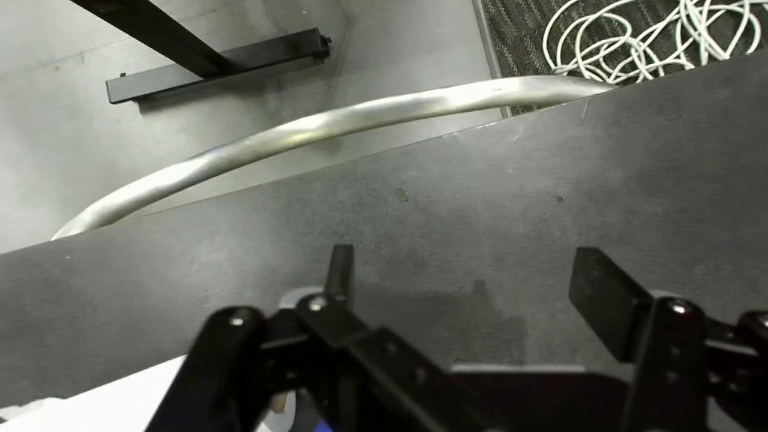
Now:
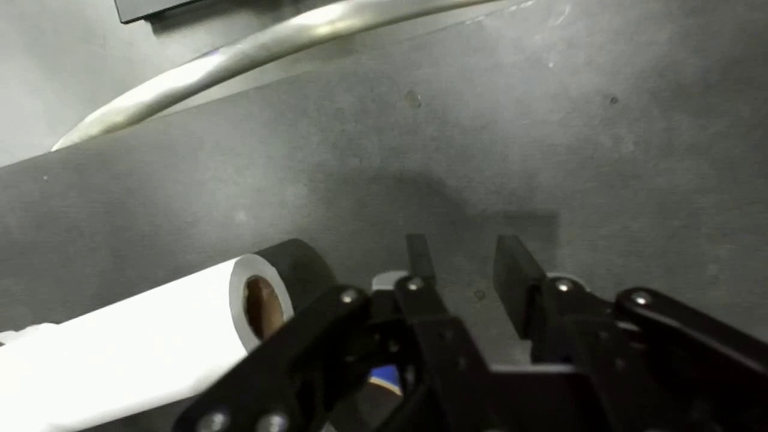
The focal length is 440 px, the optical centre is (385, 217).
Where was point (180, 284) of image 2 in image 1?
hidden
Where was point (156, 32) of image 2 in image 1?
[143, 112]
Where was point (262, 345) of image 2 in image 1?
on the gripper
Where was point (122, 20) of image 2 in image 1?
[111, 101]
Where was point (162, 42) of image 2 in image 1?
[148, 121]
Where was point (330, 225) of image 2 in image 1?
hidden
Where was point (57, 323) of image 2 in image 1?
[63, 397]
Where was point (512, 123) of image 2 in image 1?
[481, 215]
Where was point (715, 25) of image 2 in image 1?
[630, 146]
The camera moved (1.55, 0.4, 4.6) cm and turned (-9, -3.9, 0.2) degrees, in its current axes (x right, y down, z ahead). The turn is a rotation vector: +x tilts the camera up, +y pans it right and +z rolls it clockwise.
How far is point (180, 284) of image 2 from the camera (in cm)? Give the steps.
Same point in image 1: hidden, so can't triangulate
Depth ~ 23.7 cm
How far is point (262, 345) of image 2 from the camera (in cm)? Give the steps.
Same point in image 1: it moves with the camera, so can't triangulate
Depth ~ 9.8 cm
